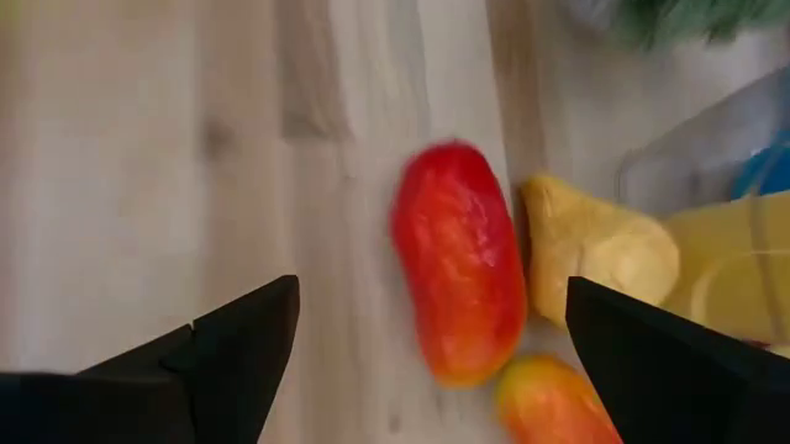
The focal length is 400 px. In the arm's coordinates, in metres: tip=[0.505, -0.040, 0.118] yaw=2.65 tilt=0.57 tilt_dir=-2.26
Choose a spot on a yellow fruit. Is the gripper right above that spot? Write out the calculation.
Yellow fruit: at (596, 258)
Spot straight below the gripper: (386, 299)
Error right in the picture ≈ 0.090 m
Error up in the picture ≈ 0.018 m
Picture right, in the arm's axes = (cos(yaw), sin(yaw)) = (cos(2.65), sin(2.65)) = (-0.882, 0.472)
Picture up, in the arm's axes = (-sin(yaw), cos(yaw)) = (-0.472, -0.882)
Move = error right × picture right + error up × picture up = 0.090 × (-0.882, 0.472) + 0.018 × (-0.472, -0.882) = (-0.088, 0.027) m
Goal = tip + move = (0.505, -0.040) + (-0.088, 0.027) = (0.417, -0.013) m
Distance to move = √((-0.088)² + 0.027²) = 0.092 m
Lined up (within 0.02 m)? 0.092 ≥ 0.02, so no
